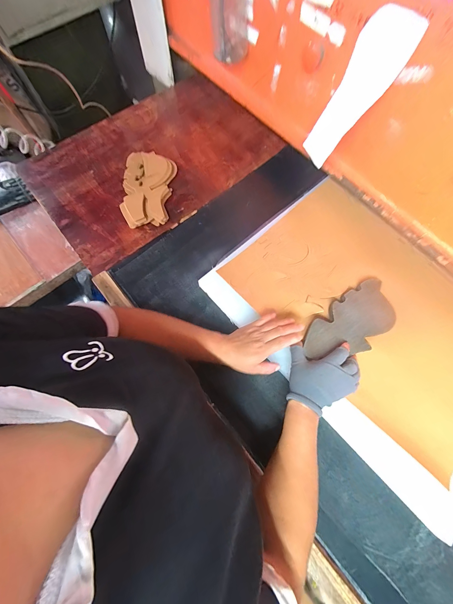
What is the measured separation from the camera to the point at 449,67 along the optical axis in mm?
333

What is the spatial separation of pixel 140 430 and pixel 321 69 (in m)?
0.630

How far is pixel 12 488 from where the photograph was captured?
5.85 inches

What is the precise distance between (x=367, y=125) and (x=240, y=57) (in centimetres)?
33.8

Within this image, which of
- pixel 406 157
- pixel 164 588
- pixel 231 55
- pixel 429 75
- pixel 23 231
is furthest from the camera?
pixel 23 231

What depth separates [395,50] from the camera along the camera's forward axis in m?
0.353

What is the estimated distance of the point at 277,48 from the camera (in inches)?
19.18

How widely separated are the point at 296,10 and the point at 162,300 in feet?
1.869

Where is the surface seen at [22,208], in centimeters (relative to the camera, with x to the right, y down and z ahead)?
(-71.9, -32.7, 87.2)

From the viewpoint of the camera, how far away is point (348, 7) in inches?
14.79

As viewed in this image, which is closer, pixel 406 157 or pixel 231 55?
pixel 406 157

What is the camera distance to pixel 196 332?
1.405 feet

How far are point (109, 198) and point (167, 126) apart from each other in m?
0.279

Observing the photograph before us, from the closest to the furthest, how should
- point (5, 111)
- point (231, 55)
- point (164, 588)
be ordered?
1. point (164, 588)
2. point (231, 55)
3. point (5, 111)

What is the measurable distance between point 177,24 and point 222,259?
2.190 ft

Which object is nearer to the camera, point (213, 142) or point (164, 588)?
point (164, 588)

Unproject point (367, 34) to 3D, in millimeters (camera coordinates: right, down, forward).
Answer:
(207, -392, 363)

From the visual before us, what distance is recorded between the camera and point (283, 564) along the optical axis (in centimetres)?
27.1

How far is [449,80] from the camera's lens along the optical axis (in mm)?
340

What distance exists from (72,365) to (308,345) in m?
0.361

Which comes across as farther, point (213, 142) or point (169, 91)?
point (169, 91)

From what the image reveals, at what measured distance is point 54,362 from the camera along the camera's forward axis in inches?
8.52

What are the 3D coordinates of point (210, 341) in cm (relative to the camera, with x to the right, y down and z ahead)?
(-2.7, 6.8, 42.5)
